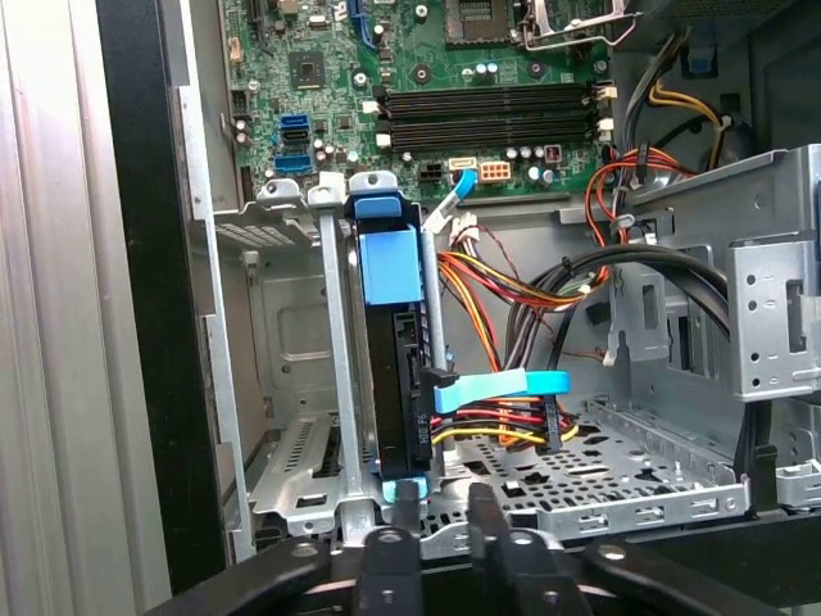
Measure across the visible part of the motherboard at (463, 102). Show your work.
Real span ≈ 23.6 cm
Edges: (231, 102), (599, 102)
Apparent span = 599 - 231 = 368 px
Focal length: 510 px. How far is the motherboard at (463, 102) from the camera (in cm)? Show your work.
Distance = focal length × real span / apparent span = 510 × 23.6 / 368 = 32.7 cm
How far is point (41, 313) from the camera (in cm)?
32.9
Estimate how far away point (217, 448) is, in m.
0.175
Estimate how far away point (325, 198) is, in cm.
18.5
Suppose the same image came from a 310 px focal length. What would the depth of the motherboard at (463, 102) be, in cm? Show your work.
Distance = focal length × real span / apparent span = 310 × 23.6 / 368 = 19.9 cm
